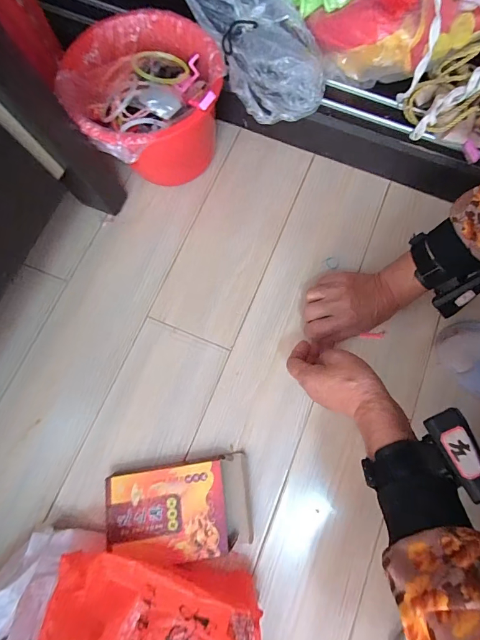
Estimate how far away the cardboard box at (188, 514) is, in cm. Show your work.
Endpoints: (105, 506), (250, 507)
Real span ≈ 17.5 cm
Span in the image = √((250 − 105)² + (507 − 506)²) = 145 px
Focal length ≈ 360 px
Depth = focal length × real span ÷ span in the image = 360 × 17.5 ÷ 145 = 43.4 cm
